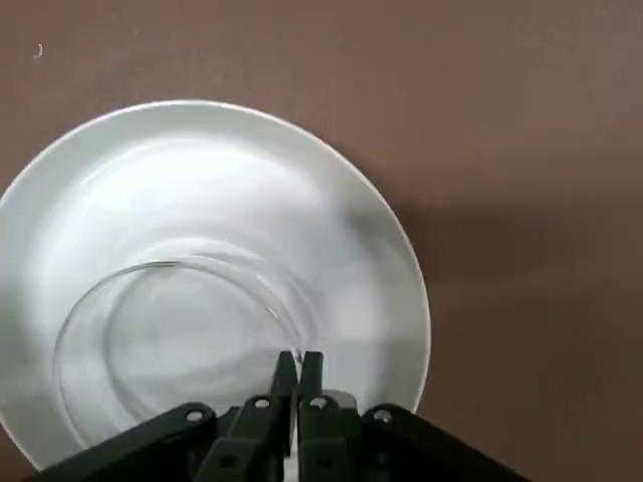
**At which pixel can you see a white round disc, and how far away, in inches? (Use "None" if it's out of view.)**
(210,170), 6 in

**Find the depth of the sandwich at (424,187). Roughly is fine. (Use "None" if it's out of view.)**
None

